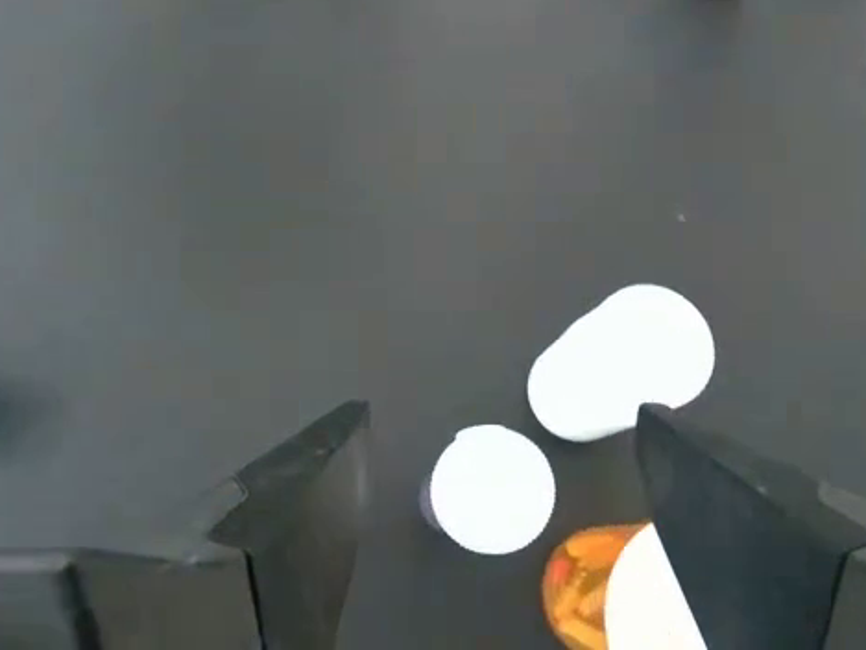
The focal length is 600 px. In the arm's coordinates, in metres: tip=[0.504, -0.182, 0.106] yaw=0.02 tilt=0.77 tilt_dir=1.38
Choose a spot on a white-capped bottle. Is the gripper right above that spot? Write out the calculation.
White-capped bottle: pixel (492, 488)
Spot straight below the gripper: (476, 452)
Error right in the image ≈ 0.004 m
Error up in the image ≈ -0.007 m
Image right, in the arm's axes = (cos(yaw), sin(yaw)) = (cos(0.02), sin(0.02)) = (1.000, 0.020)
Image up, in the arm's axes = (-sin(yaw), cos(yaw)) = (-0.020, 1.000)
Move = error right × image right + error up × image up = 0.004 × (1.000, 0.020) + (-0.007) × (-0.020, 1.000) = (0.004, -0.007) m
Goal = tip + move = (0.504, -0.182) + (0.004, -0.007) = (0.508, -0.189) m
Distance to move = √(0.004² + (-0.007)²) = 0.008 m
Lined up (within 0.02 m)? 0.008 < 0.02, so yes
